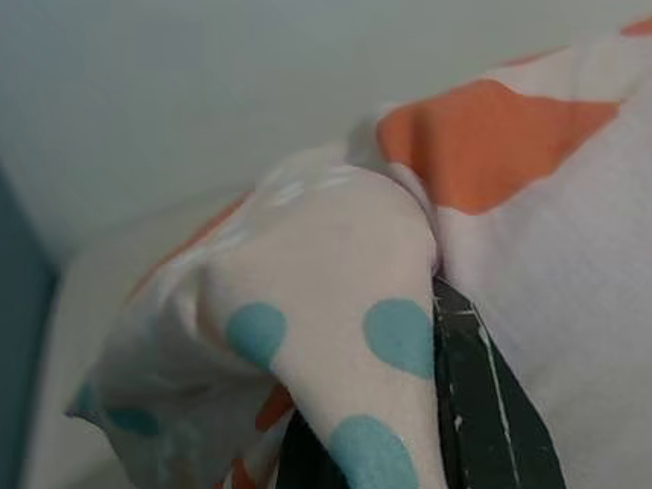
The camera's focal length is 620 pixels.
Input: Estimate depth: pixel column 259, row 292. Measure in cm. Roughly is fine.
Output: 8
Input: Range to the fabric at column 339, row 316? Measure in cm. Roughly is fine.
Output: 8
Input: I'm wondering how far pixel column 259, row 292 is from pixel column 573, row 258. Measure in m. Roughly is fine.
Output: 0.05
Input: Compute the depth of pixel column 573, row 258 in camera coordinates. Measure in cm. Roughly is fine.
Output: 10
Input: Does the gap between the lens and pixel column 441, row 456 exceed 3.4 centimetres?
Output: yes
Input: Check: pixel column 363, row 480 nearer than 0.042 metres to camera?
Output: no
